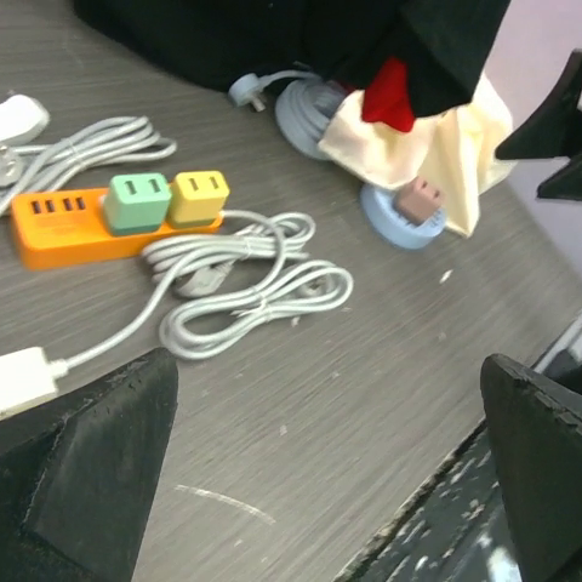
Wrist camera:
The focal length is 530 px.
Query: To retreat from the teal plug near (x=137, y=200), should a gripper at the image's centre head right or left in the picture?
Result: right
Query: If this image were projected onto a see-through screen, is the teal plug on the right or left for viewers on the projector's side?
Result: left
